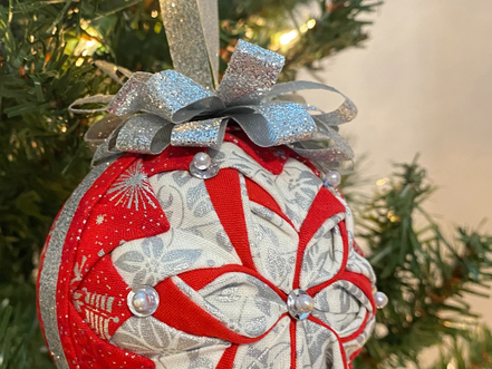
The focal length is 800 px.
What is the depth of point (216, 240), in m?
0.197
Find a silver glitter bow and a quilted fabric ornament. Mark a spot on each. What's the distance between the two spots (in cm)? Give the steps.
Silver glitter bow: pixel (212, 113), depth ≈ 21.1 cm
Quilted fabric ornament: pixel (206, 295), depth ≈ 19.5 cm
Difference in the image plane ≈ 4.8 cm
Depth difference = 21.1 - 19.5 = 1.6 cm
Total distance = √(difference in the image plane² + depth difference²) = √(4.8² + 1.6²) = 5.1 cm
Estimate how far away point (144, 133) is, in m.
0.203
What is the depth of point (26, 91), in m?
0.212
